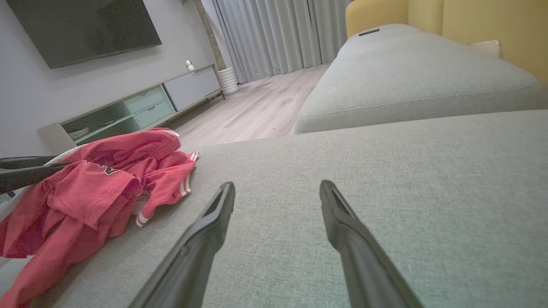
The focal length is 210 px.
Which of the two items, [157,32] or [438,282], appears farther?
[157,32]

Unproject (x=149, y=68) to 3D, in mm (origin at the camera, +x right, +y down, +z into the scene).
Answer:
(-1454, -1204, 2430)

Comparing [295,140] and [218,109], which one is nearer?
[295,140]

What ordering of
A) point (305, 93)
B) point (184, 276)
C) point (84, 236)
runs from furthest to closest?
point (305, 93)
point (84, 236)
point (184, 276)

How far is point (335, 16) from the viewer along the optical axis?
2.968m

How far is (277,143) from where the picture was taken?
375 millimetres

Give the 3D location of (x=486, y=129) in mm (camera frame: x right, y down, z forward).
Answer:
(253, -50, 241)

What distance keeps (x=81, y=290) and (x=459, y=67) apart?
0.819m

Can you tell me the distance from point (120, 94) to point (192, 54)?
1.296 metres

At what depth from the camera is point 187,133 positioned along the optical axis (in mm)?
2052

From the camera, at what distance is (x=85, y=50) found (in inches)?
70.72

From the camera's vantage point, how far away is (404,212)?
16.9 centimetres

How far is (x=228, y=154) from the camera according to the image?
1.285 feet

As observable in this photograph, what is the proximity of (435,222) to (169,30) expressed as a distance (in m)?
3.442

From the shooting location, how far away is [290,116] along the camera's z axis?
5.329ft

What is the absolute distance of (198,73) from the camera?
260.5 centimetres

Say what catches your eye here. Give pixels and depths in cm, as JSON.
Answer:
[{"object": "garment", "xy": [94, 188], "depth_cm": 23.4}]

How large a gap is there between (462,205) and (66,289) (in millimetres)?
387
